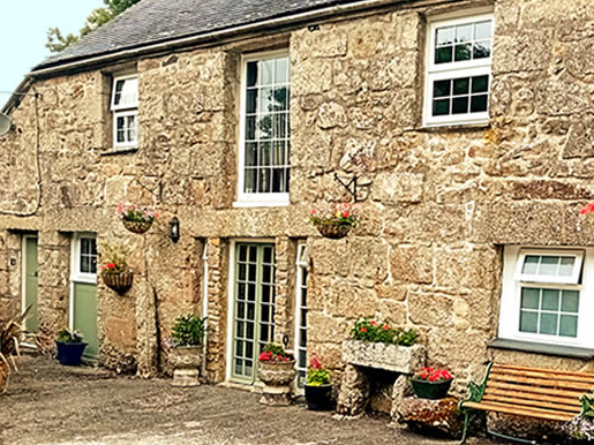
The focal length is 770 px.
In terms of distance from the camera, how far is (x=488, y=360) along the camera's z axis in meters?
7.50

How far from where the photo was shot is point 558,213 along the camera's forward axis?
711cm

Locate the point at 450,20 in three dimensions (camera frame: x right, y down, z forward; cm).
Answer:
(163, -215, 814)

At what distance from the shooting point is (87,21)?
86.7ft

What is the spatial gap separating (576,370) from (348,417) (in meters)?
2.51

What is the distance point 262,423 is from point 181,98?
189 inches

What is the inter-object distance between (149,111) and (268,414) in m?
4.89

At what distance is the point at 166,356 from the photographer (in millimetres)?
10785

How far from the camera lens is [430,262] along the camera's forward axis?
26.2ft

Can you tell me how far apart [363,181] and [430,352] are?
79.8 inches

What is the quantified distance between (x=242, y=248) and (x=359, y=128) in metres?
2.61

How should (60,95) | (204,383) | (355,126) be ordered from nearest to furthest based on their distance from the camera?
(355,126), (204,383), (60,95)

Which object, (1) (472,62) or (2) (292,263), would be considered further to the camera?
(2) (292,263)

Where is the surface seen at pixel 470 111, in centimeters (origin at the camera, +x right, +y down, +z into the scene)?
(180, -116, 796)

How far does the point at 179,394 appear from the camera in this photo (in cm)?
957

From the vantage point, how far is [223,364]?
10.3 m

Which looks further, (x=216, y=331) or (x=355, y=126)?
(x=216, y=331)

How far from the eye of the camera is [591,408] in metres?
6.36

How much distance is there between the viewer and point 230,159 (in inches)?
405

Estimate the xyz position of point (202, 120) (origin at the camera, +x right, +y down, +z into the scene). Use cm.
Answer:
(-125, -136, 1044)

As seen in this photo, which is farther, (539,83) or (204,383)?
(204,383)

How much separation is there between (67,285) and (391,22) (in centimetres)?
719

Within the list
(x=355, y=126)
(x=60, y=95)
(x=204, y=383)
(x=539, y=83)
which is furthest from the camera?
(x=60, y=95)
